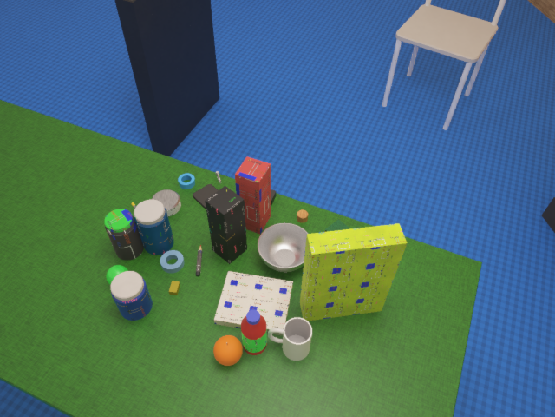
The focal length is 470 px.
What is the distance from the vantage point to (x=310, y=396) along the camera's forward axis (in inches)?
41.53

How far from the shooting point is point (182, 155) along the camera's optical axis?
98.54 inches

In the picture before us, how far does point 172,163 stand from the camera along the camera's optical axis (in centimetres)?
153.1

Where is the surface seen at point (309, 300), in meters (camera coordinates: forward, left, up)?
(1.093, -0.074, -0.214)

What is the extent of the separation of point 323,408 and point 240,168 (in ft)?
1.993

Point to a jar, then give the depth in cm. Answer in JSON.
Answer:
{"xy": [153, 227], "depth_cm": 120.0}

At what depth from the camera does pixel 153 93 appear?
2.163 m

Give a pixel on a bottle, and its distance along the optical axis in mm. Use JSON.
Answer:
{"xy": [253, 333], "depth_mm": 1036}

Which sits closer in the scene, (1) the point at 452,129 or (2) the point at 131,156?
(2) the point at 131,156

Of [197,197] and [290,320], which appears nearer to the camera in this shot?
[290,320]

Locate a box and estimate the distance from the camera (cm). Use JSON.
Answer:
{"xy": [255, 192], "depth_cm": 121.8}

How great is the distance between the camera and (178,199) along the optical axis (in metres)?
1.385

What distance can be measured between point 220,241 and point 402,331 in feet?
1.684

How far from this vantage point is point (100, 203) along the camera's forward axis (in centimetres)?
141.5

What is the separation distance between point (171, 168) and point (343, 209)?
3.329 ft

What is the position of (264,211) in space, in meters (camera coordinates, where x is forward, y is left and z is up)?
(1.317, 0.035, -0.009)

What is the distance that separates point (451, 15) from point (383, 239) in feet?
6.919

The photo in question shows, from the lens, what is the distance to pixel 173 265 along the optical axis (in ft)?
4.113

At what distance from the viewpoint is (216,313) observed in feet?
3.803
